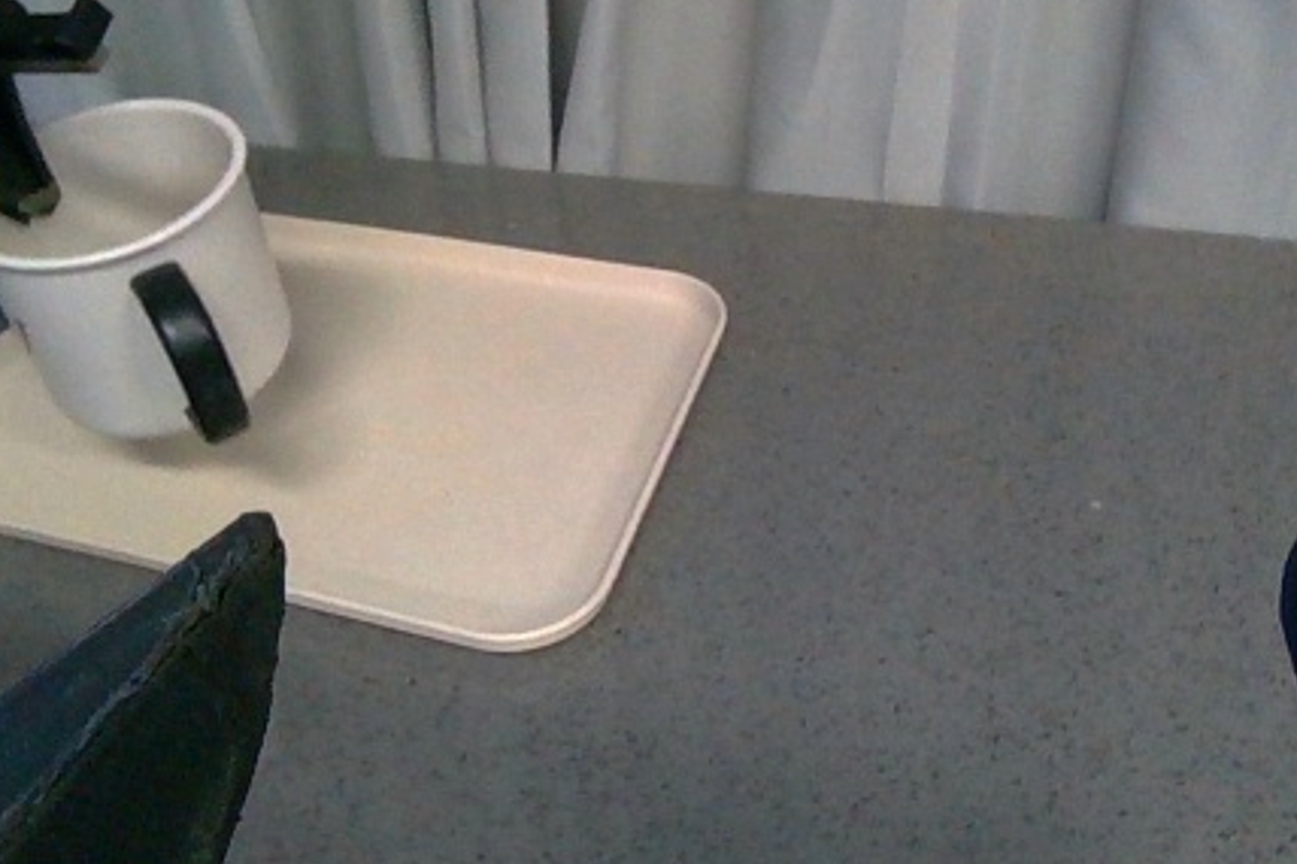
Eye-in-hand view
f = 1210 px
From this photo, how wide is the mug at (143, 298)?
Just about 0.087 metres.

